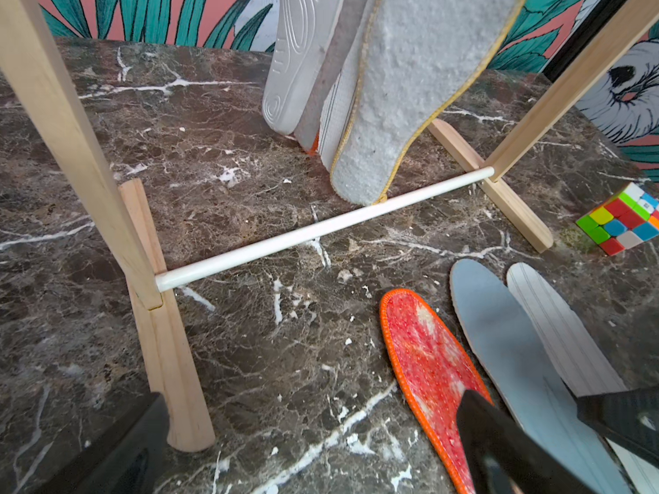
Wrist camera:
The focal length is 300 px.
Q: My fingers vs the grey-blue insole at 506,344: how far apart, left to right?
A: Right by 19.0 cm.
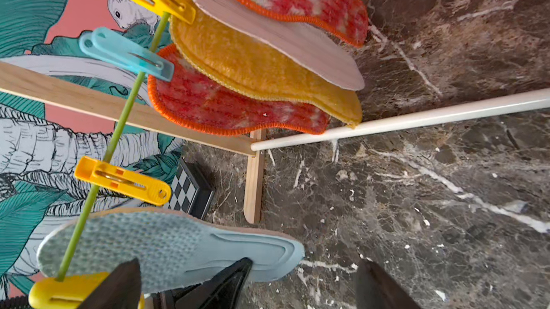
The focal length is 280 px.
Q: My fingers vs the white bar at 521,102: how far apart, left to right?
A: Right by 21.0 cm.
